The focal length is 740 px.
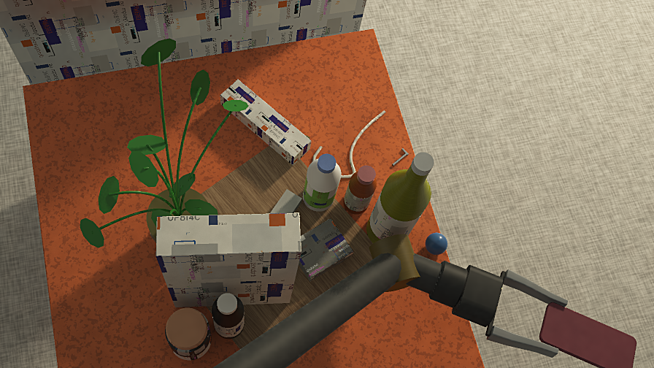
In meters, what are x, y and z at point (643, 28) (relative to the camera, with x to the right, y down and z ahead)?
(1.015, -0.498, 2.373)

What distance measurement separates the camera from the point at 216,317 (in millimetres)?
1135

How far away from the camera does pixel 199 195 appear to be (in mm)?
1231

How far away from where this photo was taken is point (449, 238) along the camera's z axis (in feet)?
6.66

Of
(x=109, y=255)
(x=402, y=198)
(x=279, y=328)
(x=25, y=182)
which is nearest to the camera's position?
(x=279, y=328)

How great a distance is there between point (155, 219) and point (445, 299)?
0.47 meters

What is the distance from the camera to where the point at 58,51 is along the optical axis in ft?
4.75

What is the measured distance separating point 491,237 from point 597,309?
13.30 inches

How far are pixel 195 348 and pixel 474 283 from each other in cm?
45.2

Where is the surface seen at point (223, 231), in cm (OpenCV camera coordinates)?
(-14.0, 6.5, 100.1)

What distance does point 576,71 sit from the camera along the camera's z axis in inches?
89.92

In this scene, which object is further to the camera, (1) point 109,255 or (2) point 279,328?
(1) point 109,255

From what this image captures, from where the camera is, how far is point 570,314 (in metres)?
1.21

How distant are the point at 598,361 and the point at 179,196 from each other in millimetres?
712

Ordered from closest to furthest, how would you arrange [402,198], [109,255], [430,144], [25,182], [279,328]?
[279,328] → [402,198] → [109,255] → [25,182] → [430,144]

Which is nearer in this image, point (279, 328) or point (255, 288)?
point (279, 328)

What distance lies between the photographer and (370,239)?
1.33m

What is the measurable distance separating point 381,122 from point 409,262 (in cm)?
35.1

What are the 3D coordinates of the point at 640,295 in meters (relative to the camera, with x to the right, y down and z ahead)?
(0.857, 0.304, 2.022)

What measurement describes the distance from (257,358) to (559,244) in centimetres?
137.2

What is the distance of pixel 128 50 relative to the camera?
150.4 cm

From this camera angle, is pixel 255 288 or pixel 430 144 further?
pixel 430 144

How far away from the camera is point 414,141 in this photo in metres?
2.13
